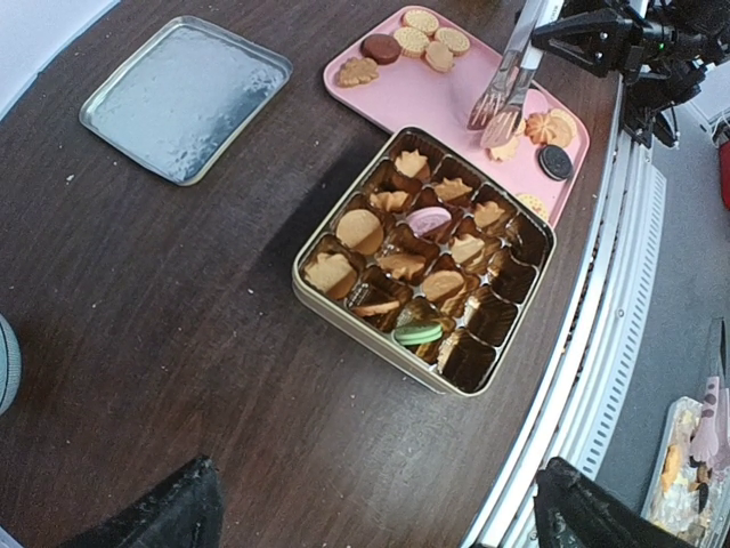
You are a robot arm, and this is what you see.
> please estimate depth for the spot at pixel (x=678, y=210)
~47.6 cm
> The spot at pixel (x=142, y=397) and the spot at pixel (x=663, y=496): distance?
~60.2 cm
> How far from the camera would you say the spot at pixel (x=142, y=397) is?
~28.2 cm
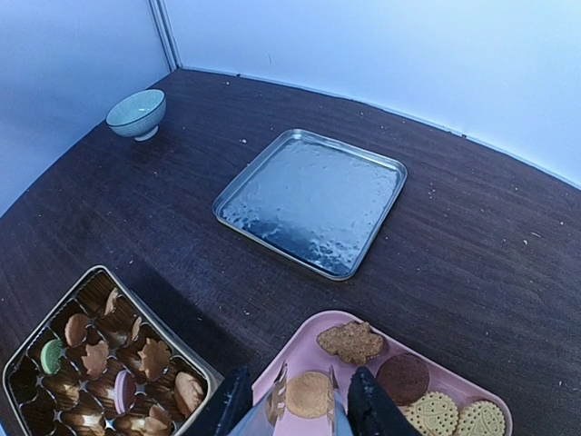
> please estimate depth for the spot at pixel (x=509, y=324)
~24.6 cm
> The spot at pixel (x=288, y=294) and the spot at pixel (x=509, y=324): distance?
~23.1 cm
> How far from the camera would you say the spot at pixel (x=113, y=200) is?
~39.8 cm
